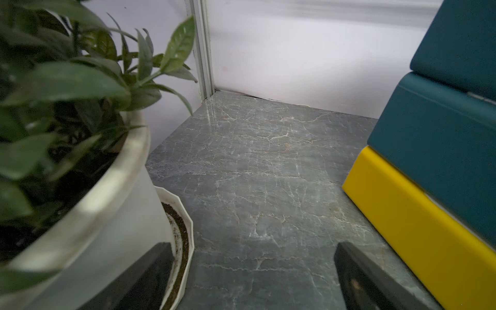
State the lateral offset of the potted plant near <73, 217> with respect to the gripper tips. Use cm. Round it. left: 6
